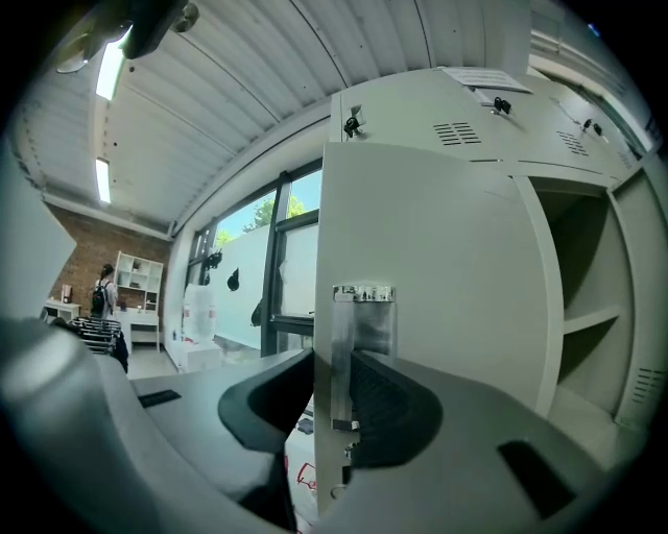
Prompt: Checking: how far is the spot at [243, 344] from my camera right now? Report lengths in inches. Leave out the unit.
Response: 55.2

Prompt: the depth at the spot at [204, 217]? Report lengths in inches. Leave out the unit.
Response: 91.7

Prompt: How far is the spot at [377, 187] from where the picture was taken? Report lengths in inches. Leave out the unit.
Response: 4.8

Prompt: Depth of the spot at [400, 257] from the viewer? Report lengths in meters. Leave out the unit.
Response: 0.114

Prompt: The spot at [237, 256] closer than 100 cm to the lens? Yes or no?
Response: no

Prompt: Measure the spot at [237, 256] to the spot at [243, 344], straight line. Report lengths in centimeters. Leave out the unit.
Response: 103.8

